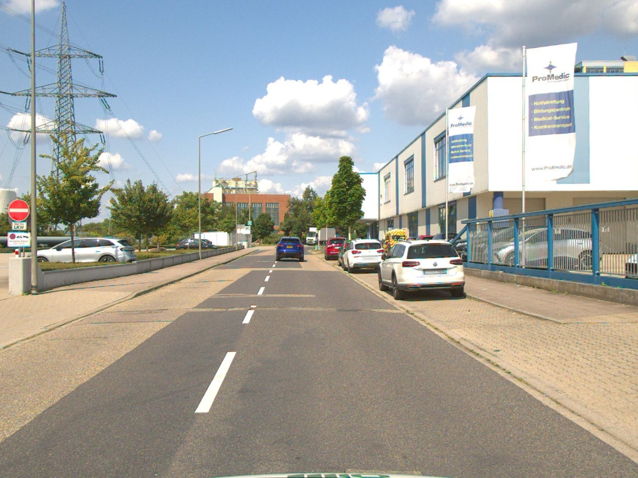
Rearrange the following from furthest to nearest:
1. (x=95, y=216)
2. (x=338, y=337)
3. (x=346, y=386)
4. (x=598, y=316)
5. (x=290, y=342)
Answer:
(x=95, y=216) → (x=598, y=316) → (x=338, y=337) → (x=290, y=342) → (x=346, y=386)

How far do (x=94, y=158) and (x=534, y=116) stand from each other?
16204mm

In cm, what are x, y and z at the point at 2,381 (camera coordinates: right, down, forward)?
(-347, 149, 698)

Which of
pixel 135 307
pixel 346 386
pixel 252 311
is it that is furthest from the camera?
pixel 135 307

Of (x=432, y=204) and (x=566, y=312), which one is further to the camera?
(x=432, y=204)

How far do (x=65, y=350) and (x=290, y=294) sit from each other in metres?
9.09

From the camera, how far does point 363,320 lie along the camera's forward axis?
39.8 ft

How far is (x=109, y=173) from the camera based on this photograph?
26358 mm

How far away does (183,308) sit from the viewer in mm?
14099

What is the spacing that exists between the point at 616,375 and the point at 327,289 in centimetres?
1245

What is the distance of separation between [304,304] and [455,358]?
652cm

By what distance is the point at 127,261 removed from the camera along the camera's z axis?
2907 cm

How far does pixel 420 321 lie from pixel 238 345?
4644 millimetres

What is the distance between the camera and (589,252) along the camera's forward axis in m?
15.3

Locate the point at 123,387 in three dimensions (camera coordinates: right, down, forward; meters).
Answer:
(-2.02, 1.47, 6.62)

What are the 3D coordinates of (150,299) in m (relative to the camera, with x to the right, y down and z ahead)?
(-4.40, 1.50, 16.68)

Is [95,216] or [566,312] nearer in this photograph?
[566,312]

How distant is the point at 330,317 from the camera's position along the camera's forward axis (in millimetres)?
12223

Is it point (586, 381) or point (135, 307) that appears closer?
point (586, 381)

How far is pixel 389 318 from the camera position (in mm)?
12579

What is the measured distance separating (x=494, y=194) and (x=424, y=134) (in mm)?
20043

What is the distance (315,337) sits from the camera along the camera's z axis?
9.96 meters

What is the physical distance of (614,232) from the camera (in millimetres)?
14100
